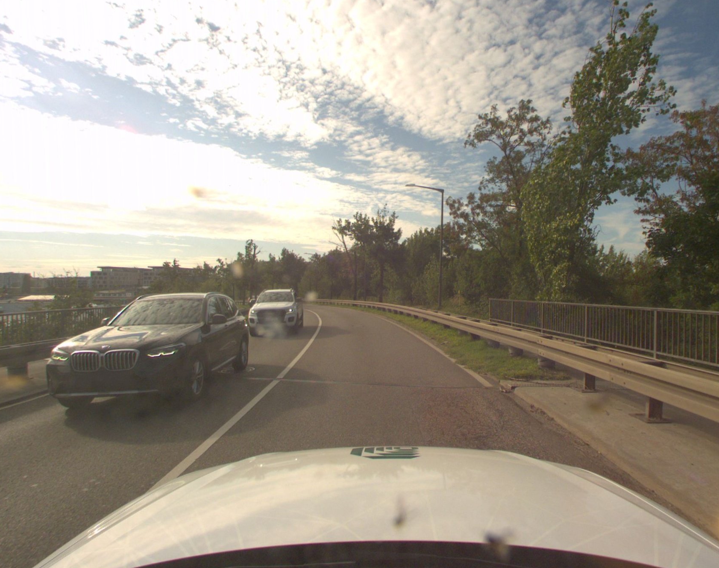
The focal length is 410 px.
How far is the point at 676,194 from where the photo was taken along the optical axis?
15.2 m

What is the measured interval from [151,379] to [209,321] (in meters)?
1.62

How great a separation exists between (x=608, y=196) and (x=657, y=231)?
2205 mm

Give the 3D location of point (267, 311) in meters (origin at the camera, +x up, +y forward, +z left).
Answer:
(-1.03, 15.84, 3.46)

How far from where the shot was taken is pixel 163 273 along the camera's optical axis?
56073mm

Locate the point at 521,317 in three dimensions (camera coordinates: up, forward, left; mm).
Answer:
(-1177, 14514, -5795)

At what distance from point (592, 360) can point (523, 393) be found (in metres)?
1.10

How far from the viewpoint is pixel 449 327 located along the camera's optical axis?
1423 centimetres

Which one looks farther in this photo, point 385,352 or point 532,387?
point 385,352

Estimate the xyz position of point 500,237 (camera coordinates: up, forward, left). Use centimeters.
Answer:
(241, 2152, -744)

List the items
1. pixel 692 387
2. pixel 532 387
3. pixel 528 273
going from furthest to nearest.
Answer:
1. pixel 528 273
2. pixel 532 387
3. pixel 692 387

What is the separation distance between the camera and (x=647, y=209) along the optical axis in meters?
15.0

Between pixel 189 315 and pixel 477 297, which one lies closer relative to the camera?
pixel 189 315

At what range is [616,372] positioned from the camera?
4.35m

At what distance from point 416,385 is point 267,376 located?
297 cm

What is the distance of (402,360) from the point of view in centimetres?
917

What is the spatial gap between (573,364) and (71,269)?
2507 cm

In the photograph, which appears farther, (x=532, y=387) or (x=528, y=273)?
(x=528, y=273)

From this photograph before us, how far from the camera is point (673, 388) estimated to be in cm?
355

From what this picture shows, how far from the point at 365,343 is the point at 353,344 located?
0.38m

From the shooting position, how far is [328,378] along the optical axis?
25.0 feet

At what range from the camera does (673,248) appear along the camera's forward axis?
478 inches

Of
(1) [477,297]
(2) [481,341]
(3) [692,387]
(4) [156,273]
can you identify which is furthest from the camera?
(4) [156,273]
